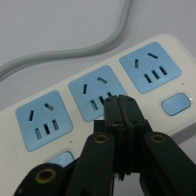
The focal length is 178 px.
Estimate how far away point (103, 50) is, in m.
0.178
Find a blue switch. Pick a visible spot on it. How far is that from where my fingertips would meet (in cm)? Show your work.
Where the fingertips would meet: at (118, 110), depth ≈ 11.4 cm
Blue switch: at (175, 103), depth ≈ 11.7 cm
Forward = object depth − fingertip depth = 11.7 − 11.4 = 0.3 cm
Right of the fingertips ≈ 3.8 cm
Down from the fingertips ≈ -0.4 cm
Total distance = √(forward² + right² + down²) = √(0.3² + 3.8² + (-0.4)²) = 3.8 cm
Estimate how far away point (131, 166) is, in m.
0.078
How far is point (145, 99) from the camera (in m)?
0.120
